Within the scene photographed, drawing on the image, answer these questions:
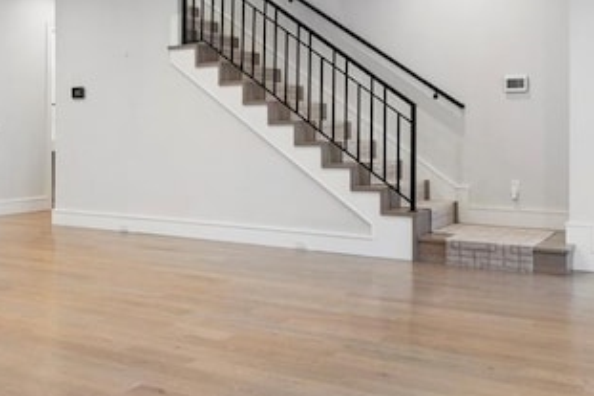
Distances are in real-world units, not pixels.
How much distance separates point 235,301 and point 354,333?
0.96m

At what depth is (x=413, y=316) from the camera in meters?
4.57

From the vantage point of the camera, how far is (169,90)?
298 inches

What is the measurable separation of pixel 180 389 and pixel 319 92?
5.00 meters

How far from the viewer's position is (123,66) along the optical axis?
7.79 m

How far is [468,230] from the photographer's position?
686cm

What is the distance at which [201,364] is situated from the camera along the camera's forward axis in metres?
3.55

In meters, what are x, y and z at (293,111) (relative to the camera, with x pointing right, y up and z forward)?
(-0.04, 0.84, 7.33)

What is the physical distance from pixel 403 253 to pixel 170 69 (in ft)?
9.68

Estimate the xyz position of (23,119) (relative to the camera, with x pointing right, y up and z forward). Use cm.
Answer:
(-345, 98, 921)

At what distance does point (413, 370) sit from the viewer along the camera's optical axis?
3579 mm

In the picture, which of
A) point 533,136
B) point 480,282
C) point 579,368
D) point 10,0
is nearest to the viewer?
point 579,368

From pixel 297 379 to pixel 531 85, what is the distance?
15.1ft

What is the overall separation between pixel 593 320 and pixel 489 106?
10.1ft

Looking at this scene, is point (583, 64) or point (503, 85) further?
point (503, 85)

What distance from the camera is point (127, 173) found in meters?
7.89

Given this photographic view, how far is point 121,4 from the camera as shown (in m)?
7.75

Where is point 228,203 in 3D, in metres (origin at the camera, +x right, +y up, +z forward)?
(-0.67, -0.05, 7.37)

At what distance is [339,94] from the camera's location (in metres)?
7.90

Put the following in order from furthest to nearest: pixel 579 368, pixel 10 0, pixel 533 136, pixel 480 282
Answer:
1. pixel 10 0
2. pixel 533 136
3. pixel 480 282
4. pixel 579 368

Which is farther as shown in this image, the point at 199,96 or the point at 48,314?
the point at 199,96

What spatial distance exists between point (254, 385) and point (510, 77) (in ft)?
15.7

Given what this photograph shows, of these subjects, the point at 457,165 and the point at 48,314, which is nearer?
the point at 48,314
